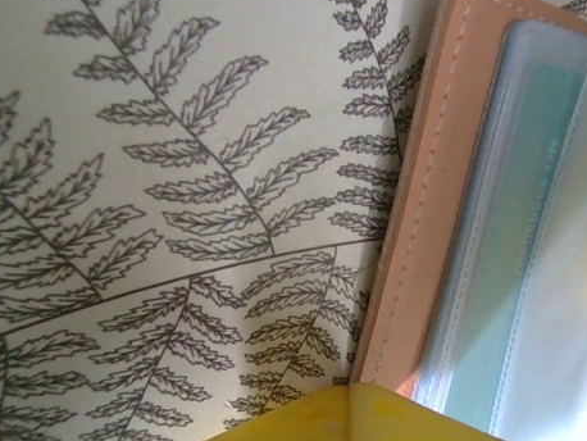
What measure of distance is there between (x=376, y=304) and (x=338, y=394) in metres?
0.017

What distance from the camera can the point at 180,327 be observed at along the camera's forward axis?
74mm

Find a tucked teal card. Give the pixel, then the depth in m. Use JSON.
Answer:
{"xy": [504, 304], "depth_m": 0.101}

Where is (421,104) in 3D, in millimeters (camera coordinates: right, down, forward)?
(21, -19, 80)

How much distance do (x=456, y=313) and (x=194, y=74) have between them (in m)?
0.065

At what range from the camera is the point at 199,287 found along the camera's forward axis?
74 millimetres

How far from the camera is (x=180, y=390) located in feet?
0.253

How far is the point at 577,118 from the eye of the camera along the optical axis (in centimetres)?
9.4

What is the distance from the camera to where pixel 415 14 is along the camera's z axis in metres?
0.078

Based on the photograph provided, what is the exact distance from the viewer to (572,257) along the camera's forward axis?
10.8cm

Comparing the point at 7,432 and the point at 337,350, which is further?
the point at 337,350

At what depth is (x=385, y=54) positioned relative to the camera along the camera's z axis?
7.7 cm

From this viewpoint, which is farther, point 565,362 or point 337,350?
point 565,362

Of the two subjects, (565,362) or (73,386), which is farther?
(565,362)

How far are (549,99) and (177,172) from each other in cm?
6.9

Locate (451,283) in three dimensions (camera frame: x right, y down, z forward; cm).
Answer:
(3.0, 1.2, 9.2)

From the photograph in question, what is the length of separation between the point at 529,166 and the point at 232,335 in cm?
6.3

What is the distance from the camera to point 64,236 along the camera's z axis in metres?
0.063
